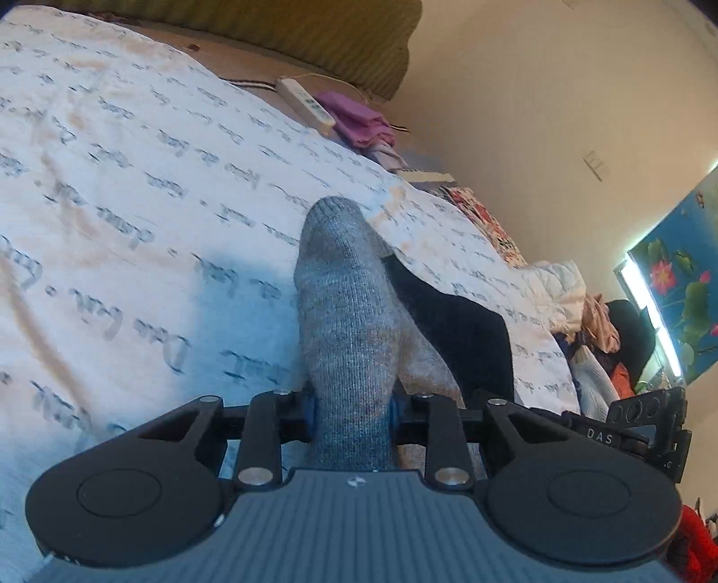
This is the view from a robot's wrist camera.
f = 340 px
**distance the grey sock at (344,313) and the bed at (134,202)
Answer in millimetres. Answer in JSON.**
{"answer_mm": 188}

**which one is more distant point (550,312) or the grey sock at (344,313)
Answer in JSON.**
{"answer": "point (550,312)"}

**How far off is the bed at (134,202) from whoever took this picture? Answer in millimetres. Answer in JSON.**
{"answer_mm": 198}

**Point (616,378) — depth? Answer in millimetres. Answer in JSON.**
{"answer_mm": 775}

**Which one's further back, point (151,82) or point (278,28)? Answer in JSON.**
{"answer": "point (278,28)"}

